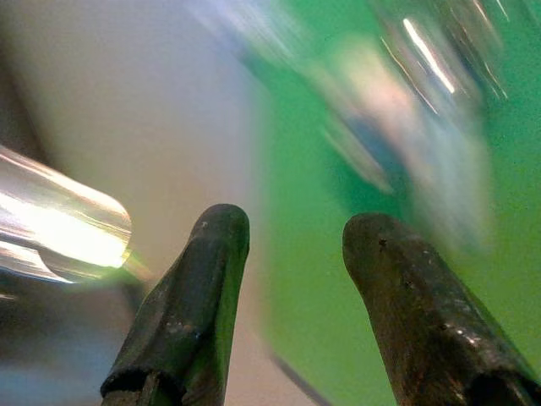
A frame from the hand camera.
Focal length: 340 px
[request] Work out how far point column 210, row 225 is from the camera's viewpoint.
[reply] It's 8.4cm away.
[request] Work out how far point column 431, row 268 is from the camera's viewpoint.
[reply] It's 6.7cm away.
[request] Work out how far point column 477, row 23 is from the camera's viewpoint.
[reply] It's 10.5cm away.
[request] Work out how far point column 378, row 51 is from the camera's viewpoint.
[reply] It's 12.8cm away.
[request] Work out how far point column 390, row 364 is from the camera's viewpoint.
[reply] It's 7.7cm away.
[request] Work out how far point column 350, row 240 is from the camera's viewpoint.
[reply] It's 9.7cm away.
